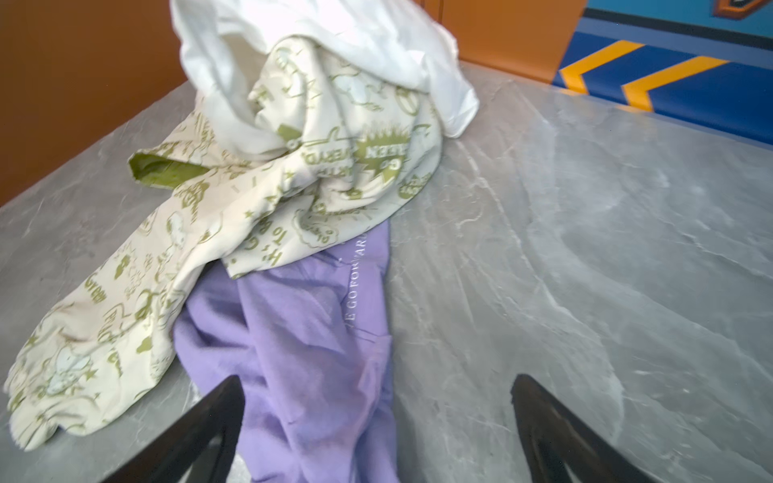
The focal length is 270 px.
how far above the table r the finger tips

Approx. 0.152 metres

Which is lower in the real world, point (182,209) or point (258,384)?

Point (258,384)

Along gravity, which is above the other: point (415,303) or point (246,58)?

Point (246,58)

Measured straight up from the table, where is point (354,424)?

Approx. 0.053 metres

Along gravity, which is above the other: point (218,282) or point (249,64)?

Point (249,64)

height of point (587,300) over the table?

Approx. 0.000 metres

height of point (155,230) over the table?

Approx. 0.065 metres

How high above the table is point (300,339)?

Approx. 0.049 metres

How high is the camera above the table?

Approx. 0.258 metres

